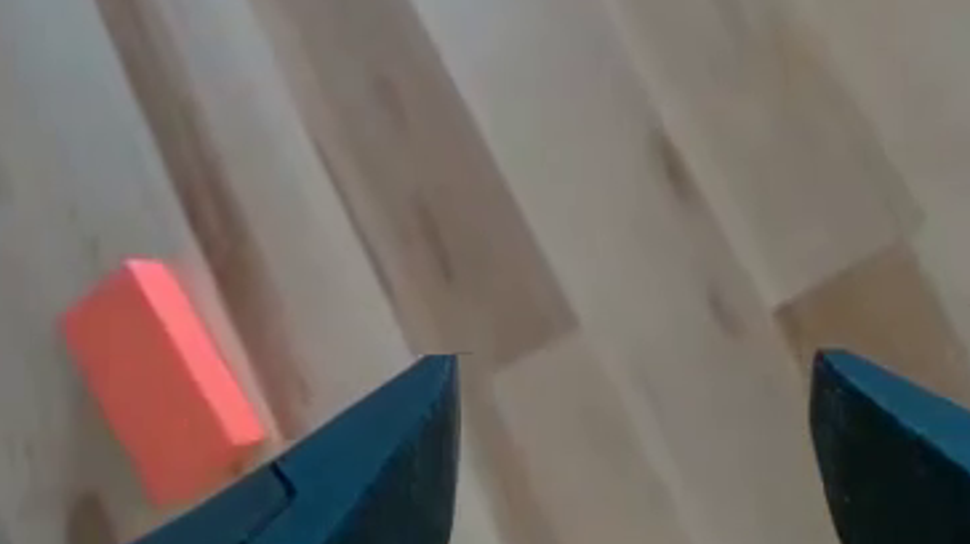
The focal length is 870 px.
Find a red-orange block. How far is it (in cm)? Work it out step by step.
Location: (182, 414)
Endpoints: (104, 414), (217, 348)
Apparent size = √((217 - 104)² + (414 - 348)²) = 131 px
Physical size ≈ 3.4 cm
Depth = focal length · physical size / apparent size = 870 · 3.4 / 131 = 22.6 cm
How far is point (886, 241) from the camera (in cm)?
22.1
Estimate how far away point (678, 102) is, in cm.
23.3
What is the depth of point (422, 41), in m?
0.246
